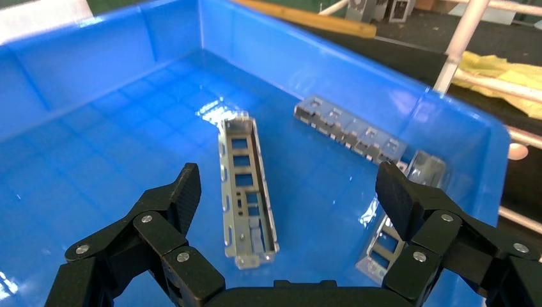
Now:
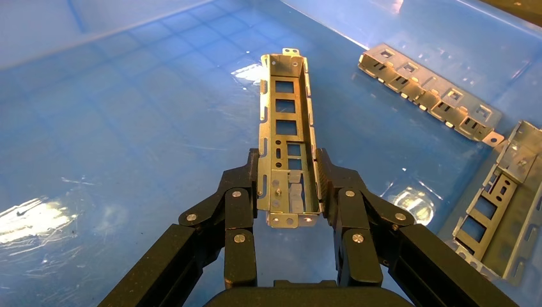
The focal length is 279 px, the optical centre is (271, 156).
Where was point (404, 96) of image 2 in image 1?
[333, 137]
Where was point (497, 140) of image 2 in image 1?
[404, 167]
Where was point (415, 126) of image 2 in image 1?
[343, 162]
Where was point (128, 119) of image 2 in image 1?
[101, 185]
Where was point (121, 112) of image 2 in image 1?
[94, 180]
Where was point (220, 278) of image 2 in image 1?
out of view
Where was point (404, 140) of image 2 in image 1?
[334, 175]
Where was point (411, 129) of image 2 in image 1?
[340, 165]
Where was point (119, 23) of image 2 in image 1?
[83, 97]
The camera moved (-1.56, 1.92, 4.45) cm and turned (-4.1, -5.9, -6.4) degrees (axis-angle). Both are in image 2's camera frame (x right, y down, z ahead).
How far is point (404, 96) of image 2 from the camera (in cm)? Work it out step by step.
In image 1: (333, 137)
Lens distortion: small
With the camera's turn undone = (333, 137) rotated by (4.1, 5.9, 6.4) degrees = (367, 125)
Parallax in x = 367 - 404 = -37 px
Pixels from centre = 367 - 271 = 96 px
Depth = (focal length × move right - pixels from centre × move ahead) / parallax = (279 × (-1.56) - 96 × 4.45) / (-37) = (-435.24 - 427.2) / (-37) = -862.44 / (-37) = 23.3 cm
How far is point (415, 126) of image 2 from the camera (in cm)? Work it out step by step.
In image 1: (343, 162)
Lens distortion: small
With the camera's turn undone = (343, 162) rotated by (4.1, 5.9, 6.4) degrees = (375, 152)
Parallax in x = 375 - 415 = -40 px
Pixels from centre = 375 - 271 = 104 px
Depth = (focal length × move right - pixels from centre × move ahead) / parallax = (279 × (-1.56) - 104 × 4.45) / (-40) = (-435.24 - 462.8) / (-40) = -898.04 / (-40) = 22.5 cm
